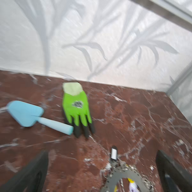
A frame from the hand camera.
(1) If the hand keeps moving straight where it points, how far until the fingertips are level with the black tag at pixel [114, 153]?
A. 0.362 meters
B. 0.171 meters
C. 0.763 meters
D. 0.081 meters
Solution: B
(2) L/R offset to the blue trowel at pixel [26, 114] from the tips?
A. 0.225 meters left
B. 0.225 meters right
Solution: A
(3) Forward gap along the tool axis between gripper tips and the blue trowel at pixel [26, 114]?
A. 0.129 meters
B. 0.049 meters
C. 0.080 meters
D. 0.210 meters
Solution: D
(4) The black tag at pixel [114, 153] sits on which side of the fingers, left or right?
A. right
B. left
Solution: A
